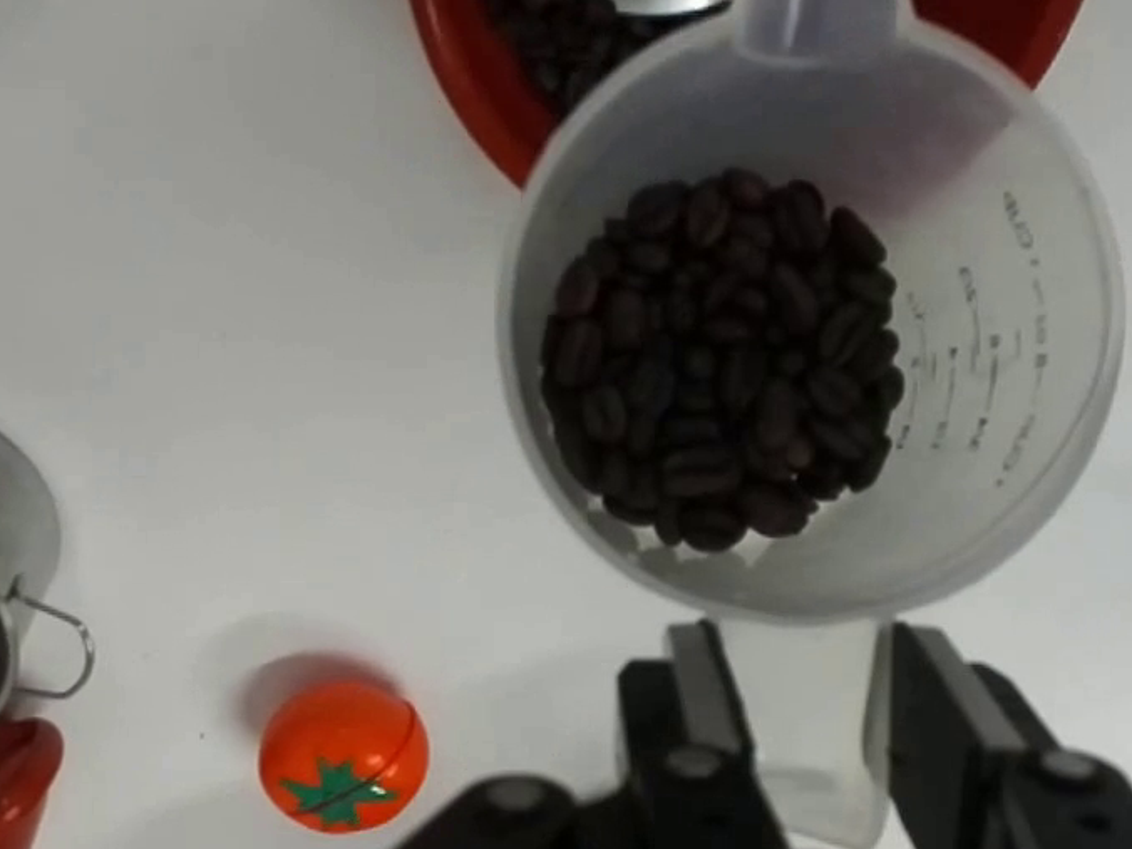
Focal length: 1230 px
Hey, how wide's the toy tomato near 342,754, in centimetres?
6.1 centimetres.

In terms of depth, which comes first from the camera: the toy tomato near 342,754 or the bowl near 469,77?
The bowl.

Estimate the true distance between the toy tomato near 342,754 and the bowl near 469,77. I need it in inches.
9.5 inches.

